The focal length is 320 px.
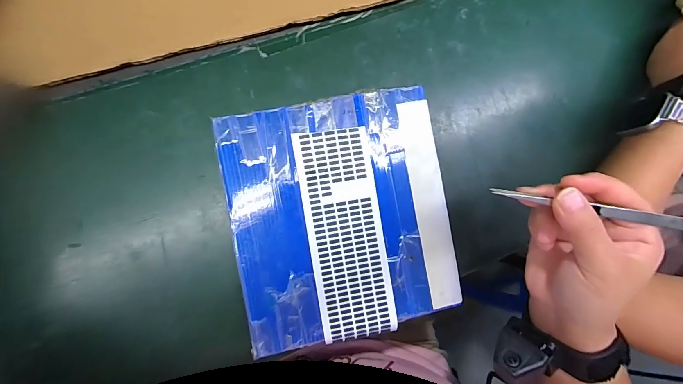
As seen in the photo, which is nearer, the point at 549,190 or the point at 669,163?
the point at 549,190

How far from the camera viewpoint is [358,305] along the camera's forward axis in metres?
0.279

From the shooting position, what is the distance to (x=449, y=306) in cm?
29.6

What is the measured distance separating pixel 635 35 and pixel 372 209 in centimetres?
34.9

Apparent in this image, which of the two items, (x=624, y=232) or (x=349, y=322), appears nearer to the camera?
(x=624, y=232)

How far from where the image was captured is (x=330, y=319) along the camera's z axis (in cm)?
27.5

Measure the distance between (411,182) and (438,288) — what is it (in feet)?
0.334

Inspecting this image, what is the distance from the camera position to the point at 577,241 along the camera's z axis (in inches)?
7.84

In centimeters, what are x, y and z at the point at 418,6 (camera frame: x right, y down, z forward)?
(7.2, -17.3, 29.8)

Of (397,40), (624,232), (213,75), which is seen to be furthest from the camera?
(397,40)

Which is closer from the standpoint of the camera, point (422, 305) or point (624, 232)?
point (624, 232)

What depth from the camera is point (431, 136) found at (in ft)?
0.974

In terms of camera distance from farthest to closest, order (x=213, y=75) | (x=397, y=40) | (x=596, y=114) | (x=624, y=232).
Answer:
1. (x=596, y=114)
2. (x=397, y=40)
3. (x=213, y=75)
4. (x=624, y=232)

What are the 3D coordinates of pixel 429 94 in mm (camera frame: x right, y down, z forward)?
(83, -91, 301)

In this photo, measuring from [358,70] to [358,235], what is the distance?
0.483 feet

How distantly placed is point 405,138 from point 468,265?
0.452 ft

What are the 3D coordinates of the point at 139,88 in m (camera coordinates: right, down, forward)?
(-0.163, -0.083, 0.257)

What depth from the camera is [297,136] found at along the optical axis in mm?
272

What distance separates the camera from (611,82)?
0.339 metres

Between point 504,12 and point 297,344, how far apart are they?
369 mm

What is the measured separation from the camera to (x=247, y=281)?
0.880ft

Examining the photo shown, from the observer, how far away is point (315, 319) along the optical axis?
0.276 meters
